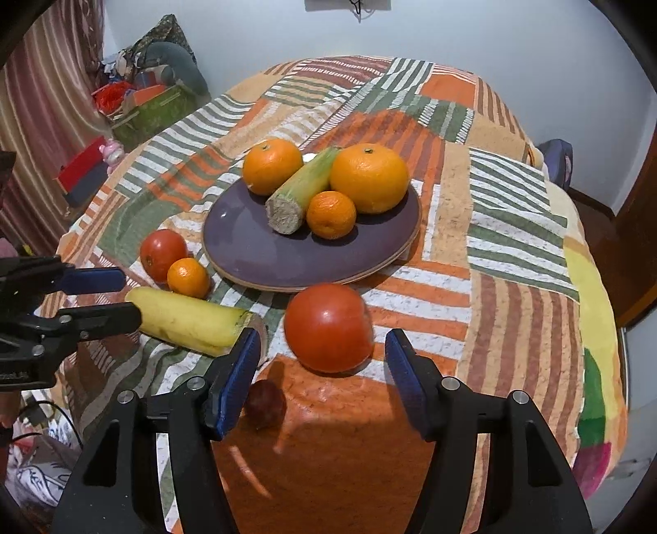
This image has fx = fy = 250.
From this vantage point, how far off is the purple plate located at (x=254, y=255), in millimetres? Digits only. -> 196
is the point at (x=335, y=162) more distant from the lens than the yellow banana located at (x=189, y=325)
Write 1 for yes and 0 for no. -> 1
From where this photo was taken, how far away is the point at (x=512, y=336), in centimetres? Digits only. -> 13.6
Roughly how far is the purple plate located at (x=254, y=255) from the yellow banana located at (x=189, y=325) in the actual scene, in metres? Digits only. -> 0.079
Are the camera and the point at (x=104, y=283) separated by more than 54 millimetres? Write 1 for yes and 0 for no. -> 1
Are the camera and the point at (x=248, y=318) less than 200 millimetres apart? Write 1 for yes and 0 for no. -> 1
